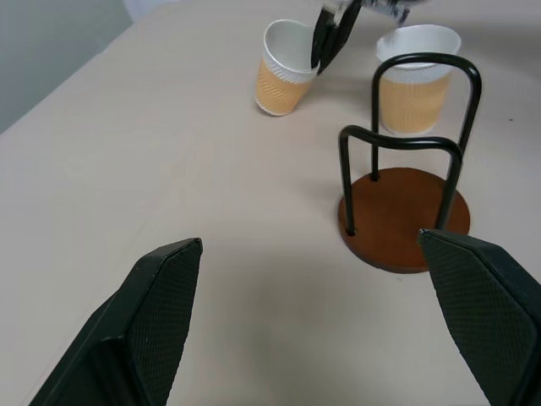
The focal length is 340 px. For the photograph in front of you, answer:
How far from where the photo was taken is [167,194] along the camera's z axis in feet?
1.14

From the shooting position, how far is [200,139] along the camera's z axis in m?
0.39

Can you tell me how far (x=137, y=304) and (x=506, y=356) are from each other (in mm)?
73

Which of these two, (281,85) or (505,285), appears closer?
(505,285)

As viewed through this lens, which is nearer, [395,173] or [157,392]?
[157,392]

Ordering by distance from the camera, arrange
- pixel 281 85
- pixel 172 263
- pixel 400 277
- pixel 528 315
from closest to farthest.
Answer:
pixel 528 315 < pixel 172 263 < pixel 400 277 < pixel 281 85

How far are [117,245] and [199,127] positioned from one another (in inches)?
6.72

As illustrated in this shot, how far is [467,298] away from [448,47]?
0.29 meters

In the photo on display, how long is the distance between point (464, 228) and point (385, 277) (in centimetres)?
6.8

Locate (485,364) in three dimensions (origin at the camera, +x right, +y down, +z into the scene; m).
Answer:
(0.047, 0.035, 0.072)

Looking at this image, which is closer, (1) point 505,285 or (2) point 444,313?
(1) point 505,285

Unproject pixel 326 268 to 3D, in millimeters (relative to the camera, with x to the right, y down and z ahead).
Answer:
(44, 50, 263)

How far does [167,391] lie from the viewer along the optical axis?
0.07 meters

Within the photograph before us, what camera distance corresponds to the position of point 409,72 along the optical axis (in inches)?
11.04

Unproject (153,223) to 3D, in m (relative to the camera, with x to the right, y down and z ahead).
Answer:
(-0.116, 0.018, 0.327)

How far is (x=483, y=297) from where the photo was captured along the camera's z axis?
72 millimetres

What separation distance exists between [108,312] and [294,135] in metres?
0.32

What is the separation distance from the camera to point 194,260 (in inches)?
3.90

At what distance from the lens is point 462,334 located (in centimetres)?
8.1

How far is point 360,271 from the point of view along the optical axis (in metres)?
0.26

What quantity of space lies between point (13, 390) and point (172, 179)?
0.22 m

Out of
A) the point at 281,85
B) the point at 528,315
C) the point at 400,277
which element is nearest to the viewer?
the point at 528,315

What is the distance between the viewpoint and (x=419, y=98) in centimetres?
29.9
